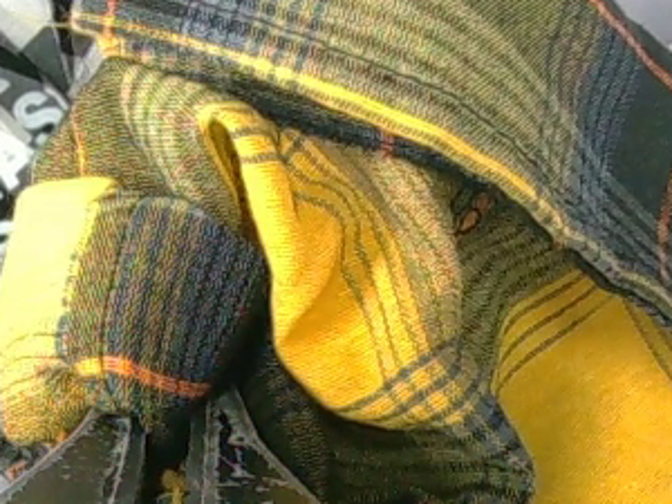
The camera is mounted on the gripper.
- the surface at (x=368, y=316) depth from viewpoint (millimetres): 114
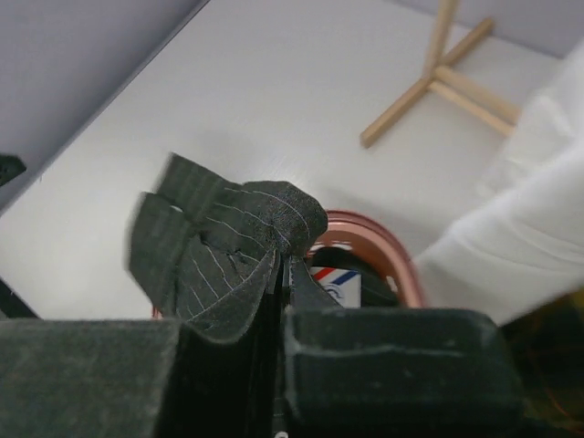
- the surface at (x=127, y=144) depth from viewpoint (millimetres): 556
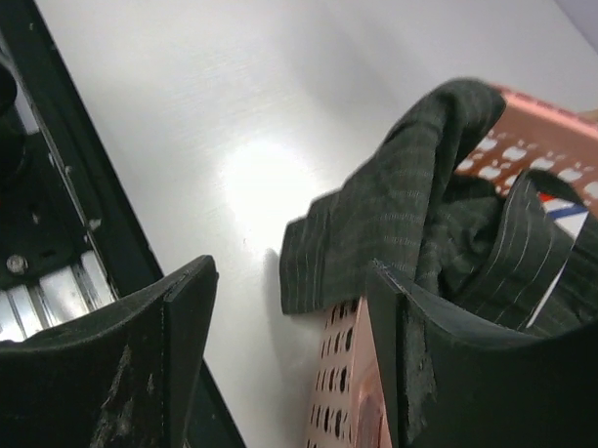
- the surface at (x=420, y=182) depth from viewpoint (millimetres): 174
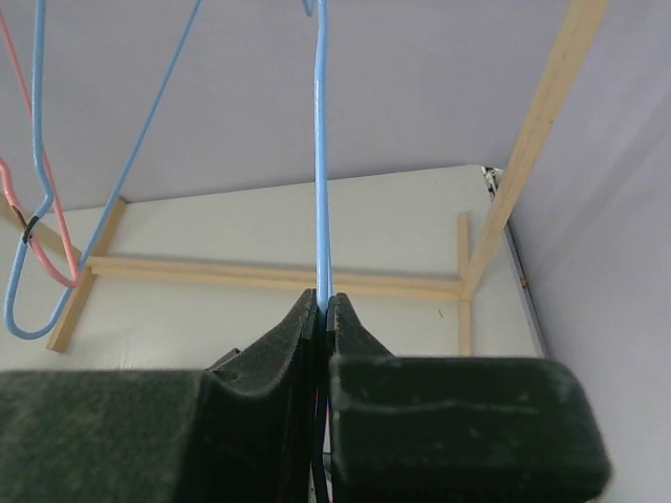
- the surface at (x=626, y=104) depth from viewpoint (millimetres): 377
